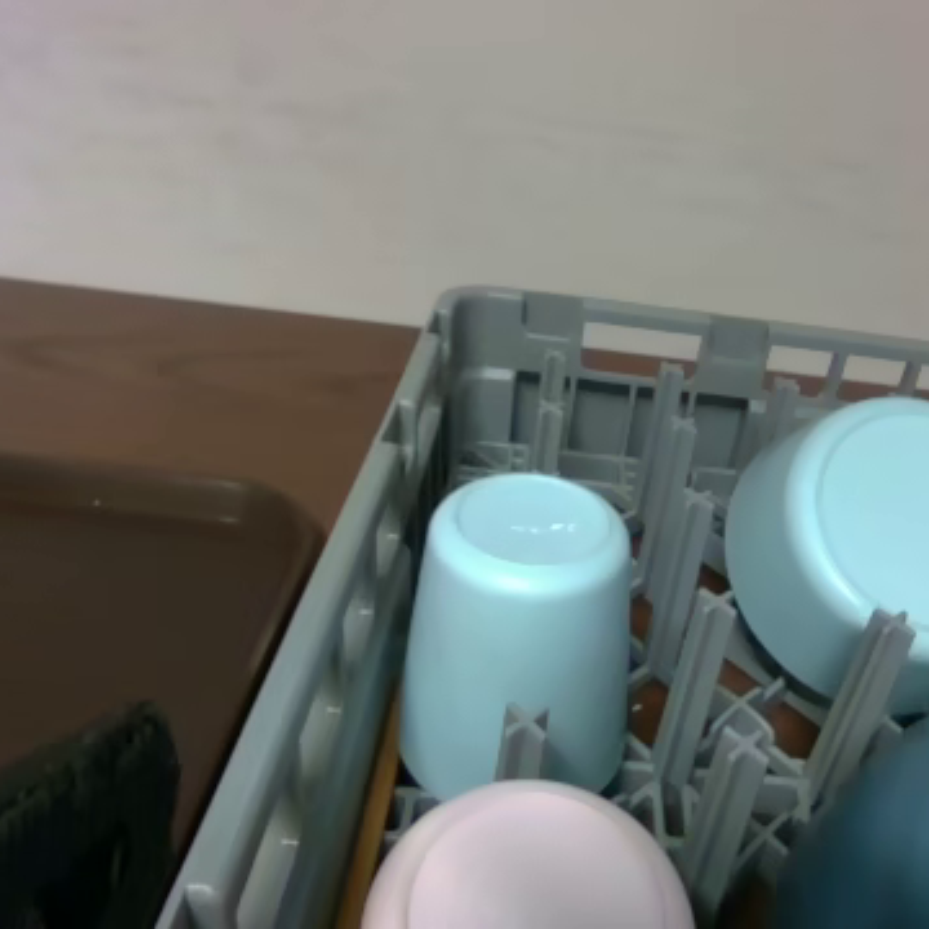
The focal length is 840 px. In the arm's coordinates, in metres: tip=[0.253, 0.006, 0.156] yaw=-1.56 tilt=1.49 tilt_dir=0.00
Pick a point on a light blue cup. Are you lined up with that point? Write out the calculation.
Light blue cup: pixel (527, 563)
Going straight down, the gripper lands: below the image
Offset right in the image ≈ -0.004 m
Offset up in the image ≈ 0.114 m
Image right, in the arm's axes = (cos(yaw), sin(yaw)) = (cos(-1.56), sin(-1.56)) = (0.011, -1.000)
Image up, in the arm's axes = (-sin(yaw), cos(yaw)) = (1.000, 0.011)
Move = offset right × image right + offset up × image up = -0.004 × (0.011, -1.000) + 0.114 × (1.000, 0.011) = (0.114, 0.005) m
Goal = tip + move = (0.253, 0.006) + (0.114, 0.005) = (0.367, 0.011) m
Length of the move = √(0.114² + 0.005²) = 0.114 m
Lined up (within 0.02 m)? 0.114 ≥ 0.02, so no
